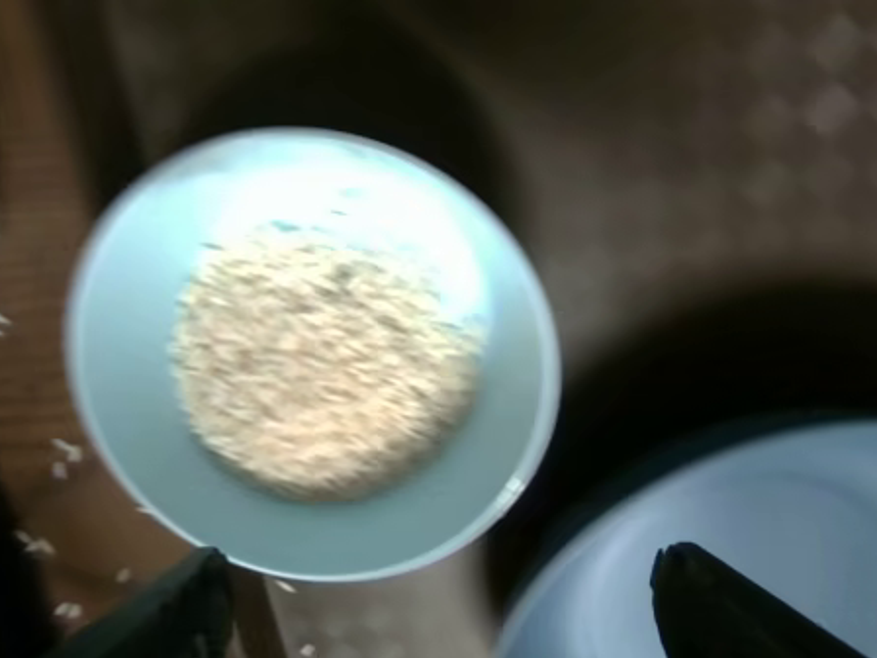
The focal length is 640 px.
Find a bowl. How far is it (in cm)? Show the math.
Position in the image: (194, 196)
Edge pixels: (87, 250), (539, 458)
Span in pixels = sqrt((539 - 87)**2 + (458 - 250)**2) = 498 px
Actual span ~ 11.9 cm
Depth = focal length * actual span / span in pixels = 640 * 11.9 / 498 = 15.3 cm
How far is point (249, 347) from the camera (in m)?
0.18
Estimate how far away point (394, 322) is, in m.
0.19
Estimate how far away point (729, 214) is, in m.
0.19
